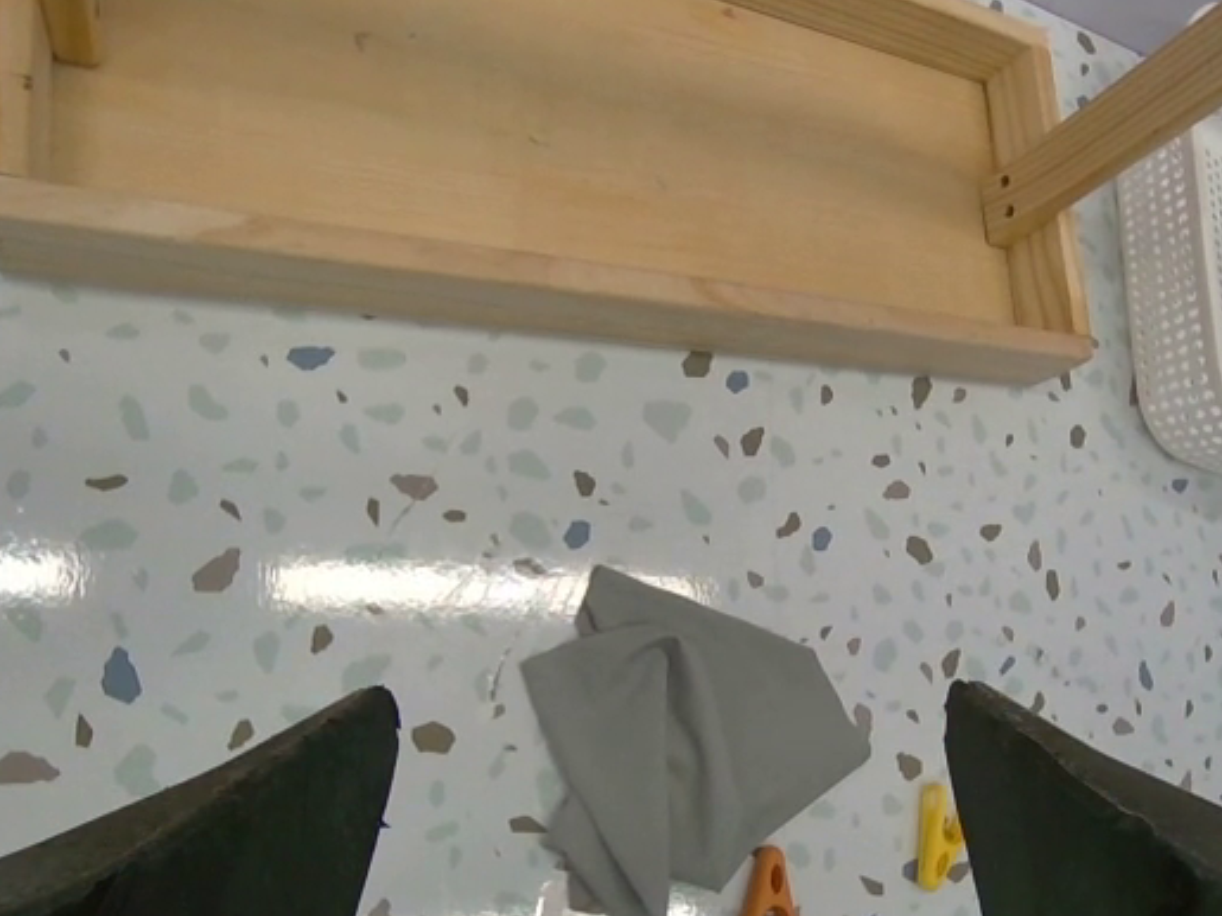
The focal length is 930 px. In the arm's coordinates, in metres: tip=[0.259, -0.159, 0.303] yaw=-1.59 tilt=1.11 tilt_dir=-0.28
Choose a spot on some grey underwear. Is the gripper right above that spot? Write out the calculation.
Grey underwear: pixel (691, 741)
Spot straight below the gripper: (386, 722)
Gap right in the picture ≈ 0.138 m
Gap up in the picture ≈ -0.008 m
Picture right, in the arm's axes = (cos(yaw), sin(yaw)) = (cos(-1.59), sin(-1.59)) = (-0.019, -1.000)
Picture up, in the arm's axes = (-sin(yaw), cos(yaw)) = (1.000, -0.019)
Move = gap right × picture right + gap up × picture up = 0.138 × (-0.019, -1.000) + (-0.008) × (1.000, -0.019) = (-0.011, -0.138) m
New position = tip + move = (0.259, -0.159) + (-0.011, -0.138) = (0.248, -0.297) m
Distance to move = √((-0.011)² + (-0.138)²) = 0.138 m
Lined up (within 0.02 m)? 0.138 ≥ 0.02, so no
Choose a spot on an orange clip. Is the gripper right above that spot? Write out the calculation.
Orange clip: pixel (765, 907)
Spot straight below the gripper: (386, 722)
Gap right in the picture ≈ 0.183 m
Gap up in the picture ≈ -0.090 m
Picture right, in the arm's axes = (cos(yaw), sin(yaw)) = (cos(-1.59), sin(-1.59)) = (-0.019, -1.000)
Picture up, in the arm's axes = (-sin(yaw), cos(yaw)) = (1.000, -0.019)
Move = gap right × picture right + gap up × picture up = 0.183 × (-0.019, -1.000) + (-0.090) × (1.000, -0.019) = (-0.093, -0.181) m
New position = tip + move = (0.259, -0.159) + (-0.093, -0.181) = (0.166, -0.340) m
Distance to move = √((-0.093)² + (-0.181)²) = 0.203 m
Lined up (within 0.02 m)? 0.203 ≥ 0.02, so no
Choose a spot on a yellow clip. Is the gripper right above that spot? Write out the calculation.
Yellow clip: pixel (933, 836)
Spot straight below the gripper: (386, 722)
Gap right in the picture ≈ 0.294 m
Gap up in the picture ≈ -0.061 m
Picture right, in the arm's axes = (cos(yaw), sin(yaw)) = (cos(-1.59), sin(-1.59)) = (-0.019, -1.000)
Picture up, in the arm's axes = (-sin(yaw), cos(yaw)) = (1.000, -0.019)
Move = gap right × picture right + gap up × picture up = 0.294 × (-0.019, -1.000) + (-0.061) × (1.000, -0.019) = (-0.067, -0.293) m
New position = tip + move = (0.259, -0.159) + (-0.067, -0.293) = (0.192, -0.452) m
Distance to move = √((-0.067)² + (-0.293)²) = 0.301 m
Lined up (within 0.02 m)? 0.301 ≥ 0.02, so no
